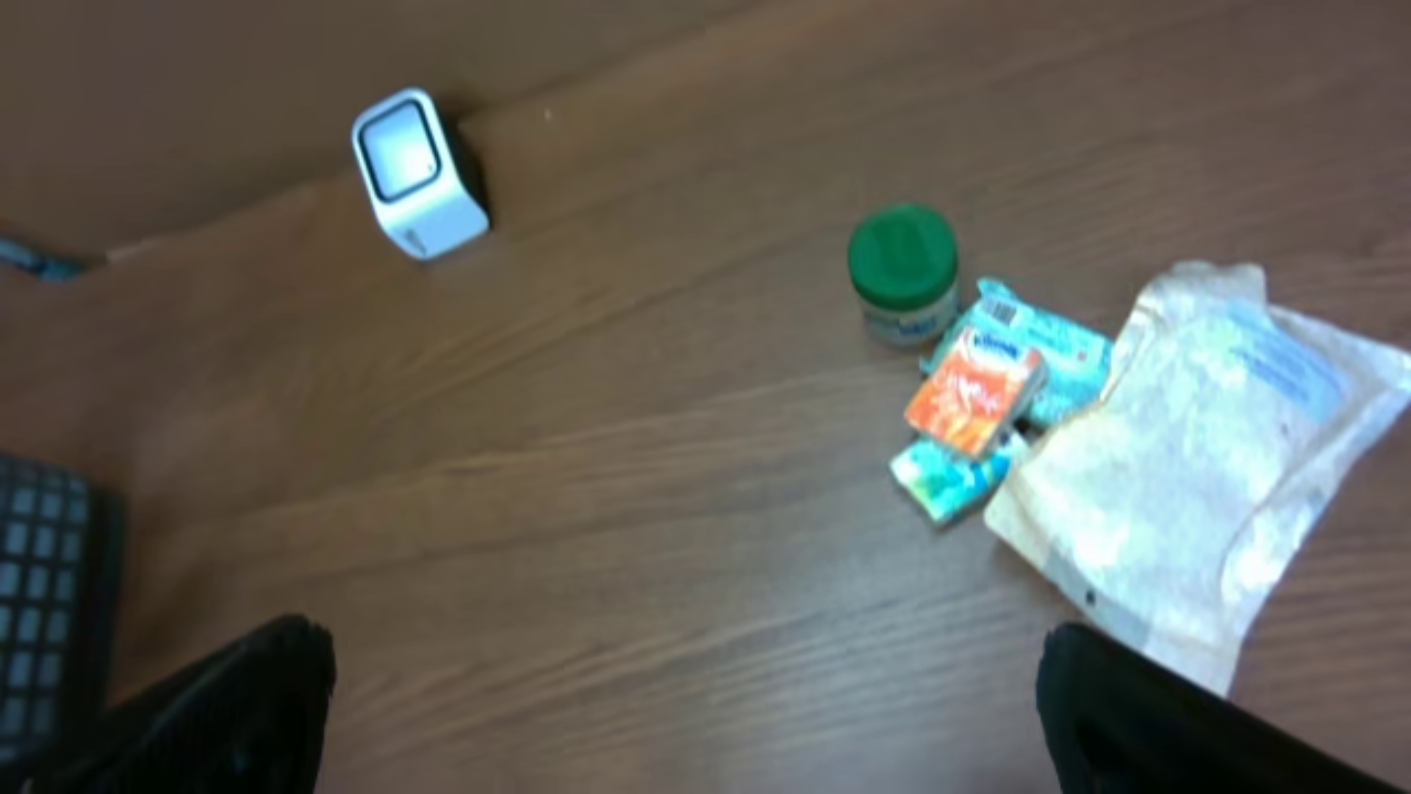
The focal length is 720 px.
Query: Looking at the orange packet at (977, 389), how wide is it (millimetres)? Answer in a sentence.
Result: For the orange packet at (977, 389), the width is 53 millimetres.
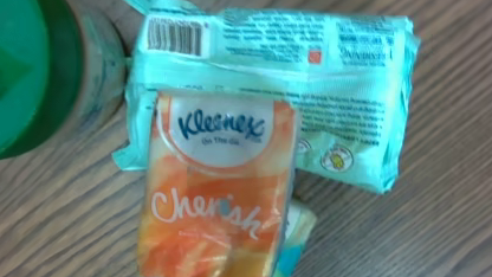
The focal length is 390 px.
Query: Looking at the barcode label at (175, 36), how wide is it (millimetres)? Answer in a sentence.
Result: For the barcode label at (175, 36), the width is 13 millimetres.
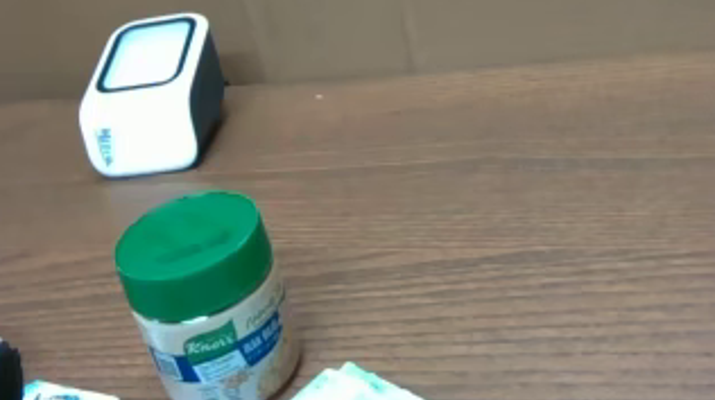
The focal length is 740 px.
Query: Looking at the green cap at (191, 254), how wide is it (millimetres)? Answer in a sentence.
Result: For the green cap at (191, 254), the width is 61 millimetres.
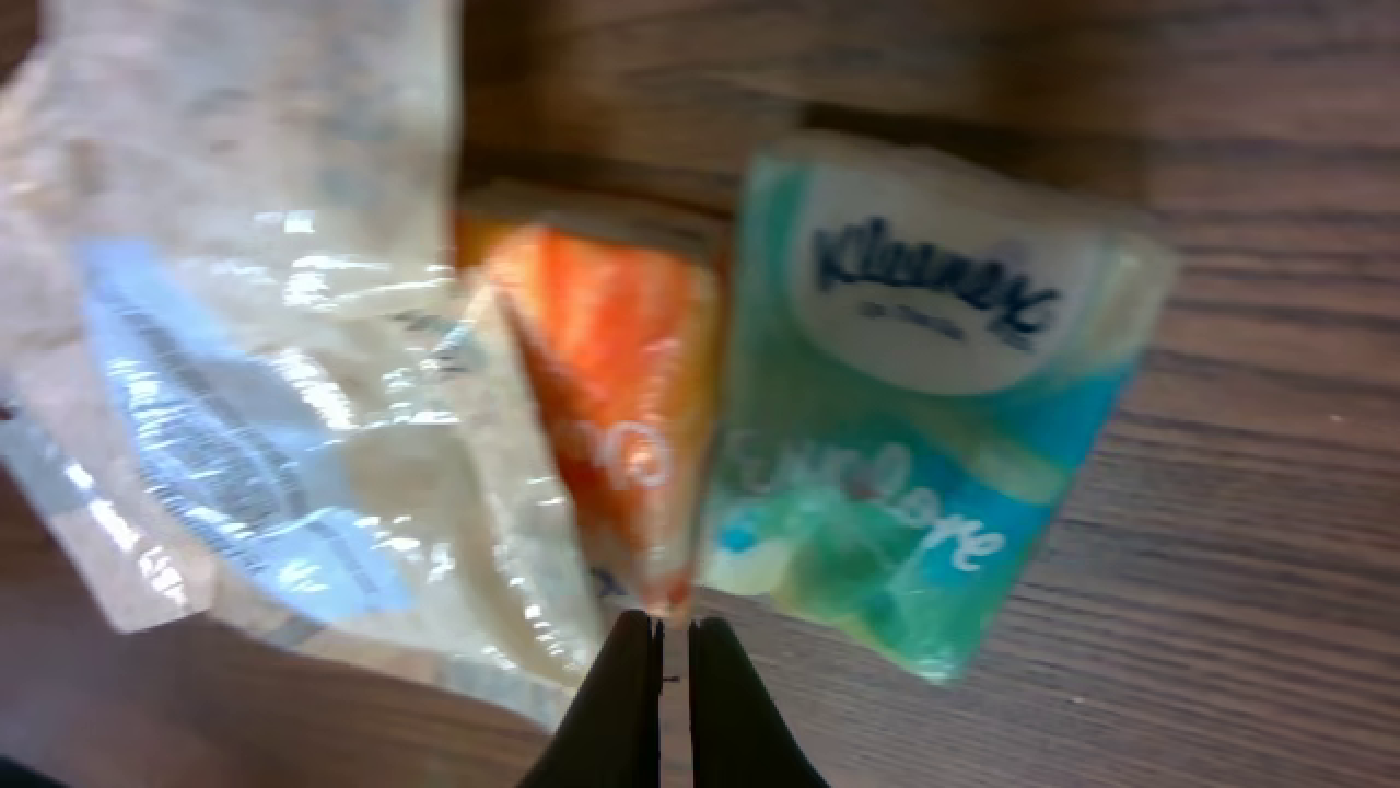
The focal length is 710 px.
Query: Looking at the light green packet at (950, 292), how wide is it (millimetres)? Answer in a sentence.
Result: For the light green packet at (950, 292), the width is 48 millimetres.
